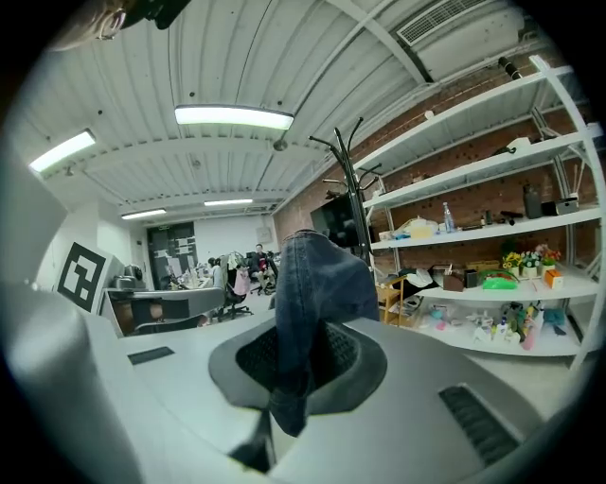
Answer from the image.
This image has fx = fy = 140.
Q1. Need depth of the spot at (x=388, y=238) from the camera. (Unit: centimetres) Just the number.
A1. 128.6

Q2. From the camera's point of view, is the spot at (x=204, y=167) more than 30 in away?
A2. yes

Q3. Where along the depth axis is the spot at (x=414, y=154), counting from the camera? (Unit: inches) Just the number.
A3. 44.1

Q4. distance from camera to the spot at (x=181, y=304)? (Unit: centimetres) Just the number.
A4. 11.4

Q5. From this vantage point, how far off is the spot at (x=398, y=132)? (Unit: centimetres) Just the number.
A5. 133.4

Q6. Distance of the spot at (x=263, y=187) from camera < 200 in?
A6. yes

